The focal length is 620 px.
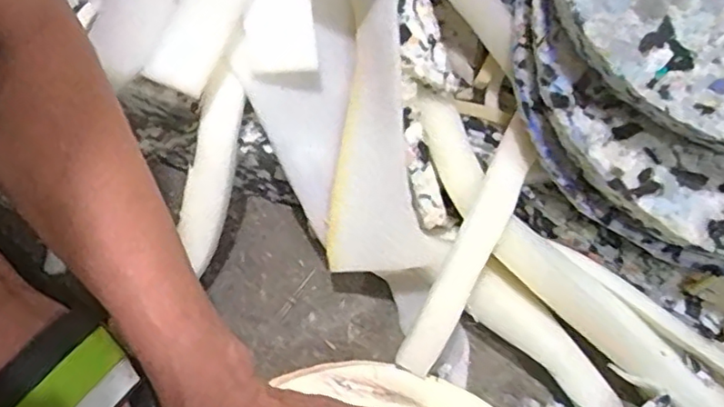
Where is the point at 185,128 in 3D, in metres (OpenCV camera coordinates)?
(-0.154, -0.065, 0.537)

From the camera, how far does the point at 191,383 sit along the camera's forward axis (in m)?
0.310

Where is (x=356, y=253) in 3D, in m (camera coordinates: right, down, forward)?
(-0.004, 0.037, 0.456)

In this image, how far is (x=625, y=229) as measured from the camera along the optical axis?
1.365 ft

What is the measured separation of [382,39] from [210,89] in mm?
134

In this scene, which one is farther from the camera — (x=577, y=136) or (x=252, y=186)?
(x=252, y=186)

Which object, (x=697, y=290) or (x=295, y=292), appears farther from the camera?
(x=295, y=292)

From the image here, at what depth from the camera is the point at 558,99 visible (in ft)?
1.270

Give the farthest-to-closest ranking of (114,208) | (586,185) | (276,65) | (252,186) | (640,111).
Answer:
1. (252,186)
2. (276,65)
3. (586,185)
4. (640,111)
5. (114,208)

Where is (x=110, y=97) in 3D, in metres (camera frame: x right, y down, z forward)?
(-0.132, -0.056, 0.323)

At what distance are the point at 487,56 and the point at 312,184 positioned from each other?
0.176m

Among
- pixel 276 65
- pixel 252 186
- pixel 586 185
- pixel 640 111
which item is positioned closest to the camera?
pixel 640 111

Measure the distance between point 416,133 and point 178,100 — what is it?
0.207m

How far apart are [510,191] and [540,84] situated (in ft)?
0.278

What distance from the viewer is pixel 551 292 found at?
444 mm

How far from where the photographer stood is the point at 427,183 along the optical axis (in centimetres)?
47.0

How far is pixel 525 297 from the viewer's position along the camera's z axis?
460 mm

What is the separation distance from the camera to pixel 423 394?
0.424m

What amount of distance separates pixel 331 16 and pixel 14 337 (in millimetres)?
325

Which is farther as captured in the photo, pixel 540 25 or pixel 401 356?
pixel 401 356

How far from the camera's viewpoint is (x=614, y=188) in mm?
383

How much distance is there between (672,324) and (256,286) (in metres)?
0.311

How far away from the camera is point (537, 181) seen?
467mm
